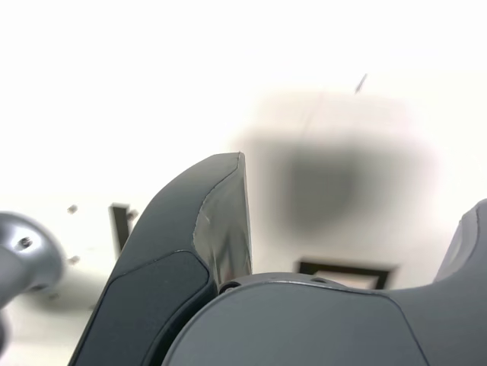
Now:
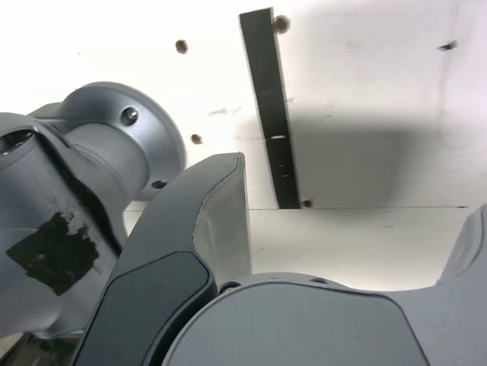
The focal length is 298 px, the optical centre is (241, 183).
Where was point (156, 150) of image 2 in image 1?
[45, 264]
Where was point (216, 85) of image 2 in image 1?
[95, 232]
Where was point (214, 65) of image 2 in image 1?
[95, 221]
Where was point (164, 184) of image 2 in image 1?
[47, 285]
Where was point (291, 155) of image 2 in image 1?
hidden
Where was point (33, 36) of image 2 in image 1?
out of view
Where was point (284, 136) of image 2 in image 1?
hidden
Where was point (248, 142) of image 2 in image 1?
[112, 267]
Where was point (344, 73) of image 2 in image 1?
hidden
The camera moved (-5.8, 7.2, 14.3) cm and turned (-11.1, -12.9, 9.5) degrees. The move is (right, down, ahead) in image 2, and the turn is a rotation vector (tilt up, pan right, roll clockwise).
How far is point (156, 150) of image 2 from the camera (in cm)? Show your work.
Same point in image 1: (45, 264)
Lens distortion: small
Corrected for the turn = (45, 264) rotated by (11.1, 12.9, -9.5) degrees = (144, 221)
Disparity in y = 221 - 150 = 71 px
Pixels from centre = 221 - 183 = 38 px
Depth = (focal length · move down - pixels from centre · move ahead) / disparity = (298 · 7.2 - 38 · 14.3) / 71 = (2145.6 - 543.4) / 71 = 1602.2 / 71 = 22.6 cm
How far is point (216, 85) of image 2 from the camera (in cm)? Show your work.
Same point in image 1: (95, 232)
Lens distortion: small
Corrected for the turn = (95, 232) rotated by (11.1, 12.9, -9.5) degrees = (177, 188)
Disparity in y = 188 - 85 = 103 px
Pixels from centre = 188 - 183 = 5 px
Depth = (focal length · move down - pixels from centre · move ahead) / disparity = (298 · 7.2 - 5 · 14.3) / 103 = (2145.6 - 71.5) / 103 = 2074.1 / 103 = 20.1 cm
